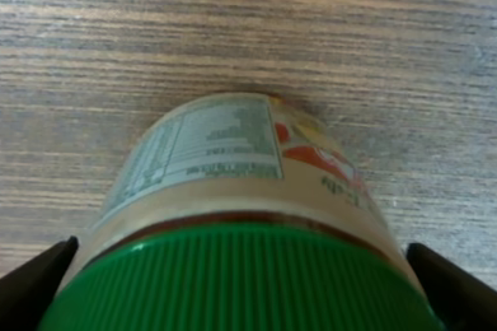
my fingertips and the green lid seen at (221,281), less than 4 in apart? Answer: Yes.
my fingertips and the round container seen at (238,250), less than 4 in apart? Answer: Yes.
